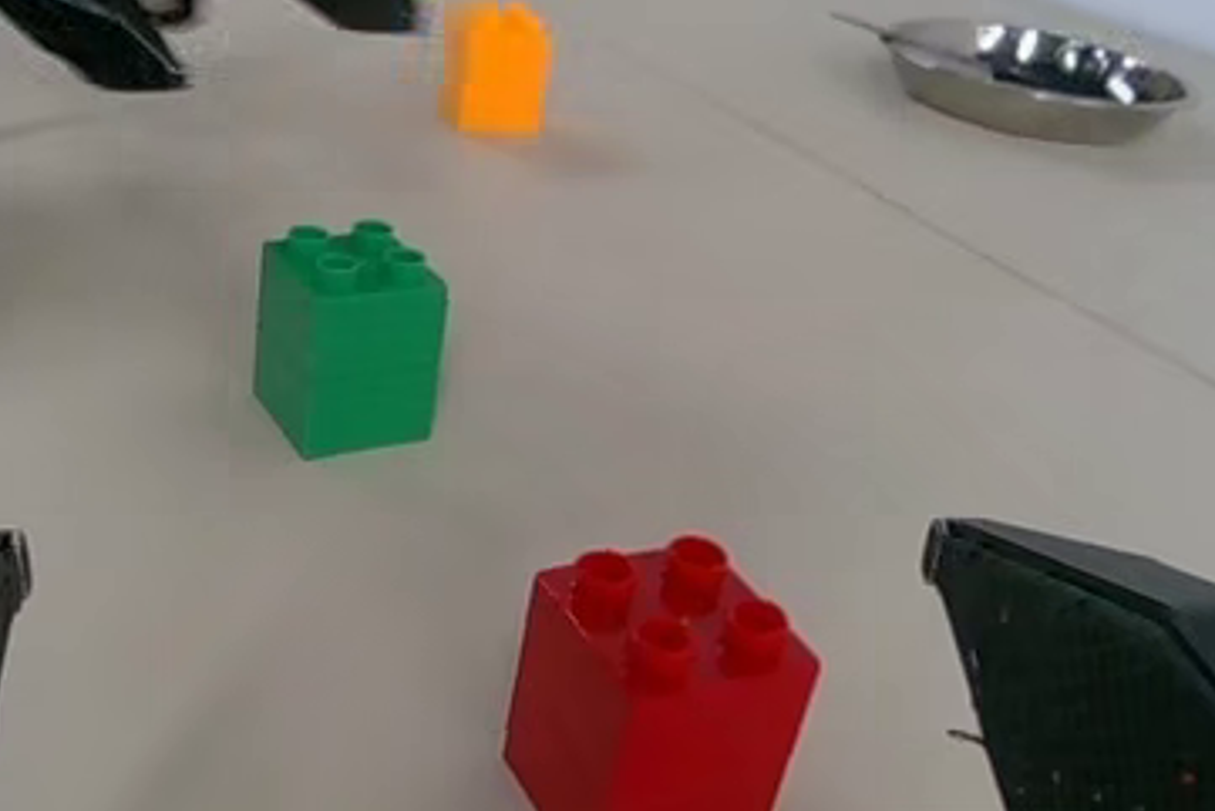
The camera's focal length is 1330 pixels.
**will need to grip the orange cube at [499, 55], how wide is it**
3.8 centimetres.

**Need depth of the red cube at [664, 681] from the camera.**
17.7 centimetres.

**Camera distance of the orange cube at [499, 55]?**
47.5 centimetres.

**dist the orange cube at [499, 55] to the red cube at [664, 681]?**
34.5 centimetres.

